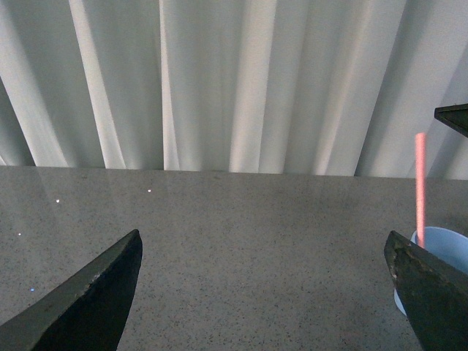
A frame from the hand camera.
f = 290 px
**Question:** How far sideways must you move the gripper to be aligned with the blue cup? I need it in centimeters. Answer in a sentence.
**Answer:** Lining my fingers up with the blue cup takes a sideways move of 25.1 cm right.

**Question:** depth from camera for the blue cup
I need it in centimeters. Answer in a sentence.
**Answer:** Looking through the camera, the blue cup is about 35.2 cm away.

**Question:** To aim straight at the blue cup, how far up or down in the gripper frame should the gripper travel? I need it in centimeters. Answer in a sentence.
**Answer:** In the gripper frame, the blue cup's up/down displacement from the approach line is 17.5 cm down.

